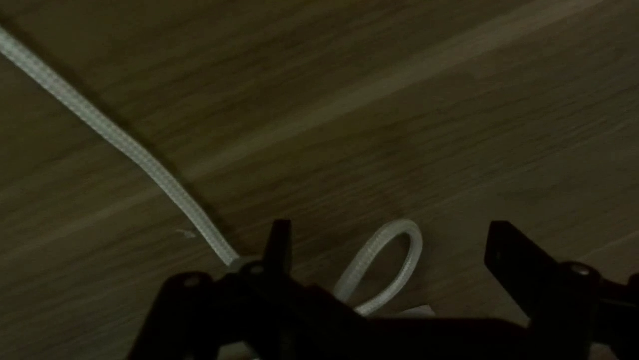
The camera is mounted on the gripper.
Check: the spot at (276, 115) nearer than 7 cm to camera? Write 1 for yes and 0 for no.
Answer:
0
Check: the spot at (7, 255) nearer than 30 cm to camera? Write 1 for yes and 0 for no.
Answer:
1
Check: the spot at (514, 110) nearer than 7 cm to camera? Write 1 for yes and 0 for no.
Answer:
0
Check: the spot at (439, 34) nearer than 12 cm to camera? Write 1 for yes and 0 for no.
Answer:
0
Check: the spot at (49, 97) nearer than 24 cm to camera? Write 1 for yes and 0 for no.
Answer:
1
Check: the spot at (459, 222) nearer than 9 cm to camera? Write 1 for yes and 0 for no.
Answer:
0
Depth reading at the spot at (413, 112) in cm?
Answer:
16.6 cm
